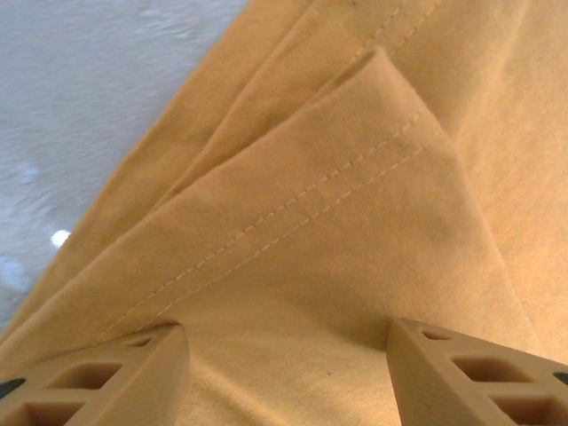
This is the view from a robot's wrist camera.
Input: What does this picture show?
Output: A close-up of mustard-yellow fabric with a double-stitched hem lying on a grey surface, with two gripper fingers at the bottom edge.
Input: How far away is the t-shirt at (337, 222) from the hand's fingertips? Report lengths in metres. Number only.
Output: 0.035
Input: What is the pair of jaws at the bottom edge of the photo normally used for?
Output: Gripping and holding objects
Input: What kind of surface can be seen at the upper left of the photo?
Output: It is a grey, slightly shiny surface.
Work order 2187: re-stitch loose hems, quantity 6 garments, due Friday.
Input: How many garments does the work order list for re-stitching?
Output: The work order lists 6 garments.
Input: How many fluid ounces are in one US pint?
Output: 16 fluid ounces
